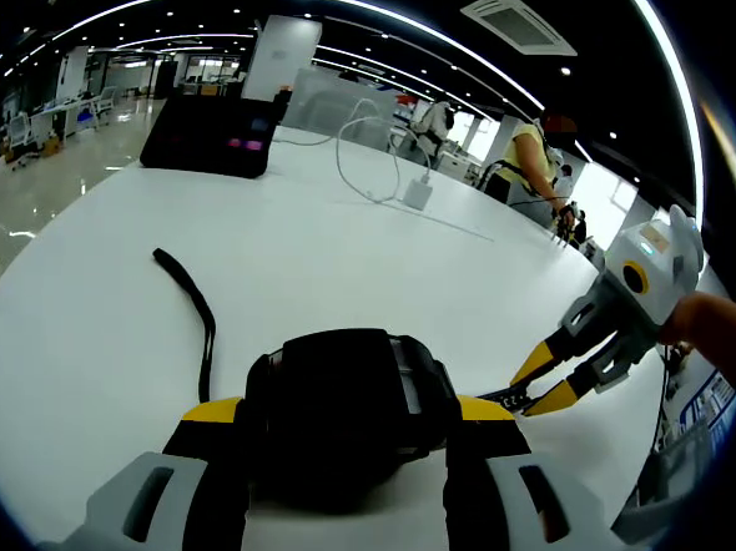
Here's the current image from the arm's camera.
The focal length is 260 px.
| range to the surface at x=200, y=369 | 0.13 m |
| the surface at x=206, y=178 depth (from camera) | 0.33 m |
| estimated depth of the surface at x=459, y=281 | 0.34 m |
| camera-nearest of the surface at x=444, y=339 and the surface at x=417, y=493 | the surface at x=417, y=493 |
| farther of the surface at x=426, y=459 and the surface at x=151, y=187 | the surface at x=151, y=187 |
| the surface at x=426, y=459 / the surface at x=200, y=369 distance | 0.16 m |
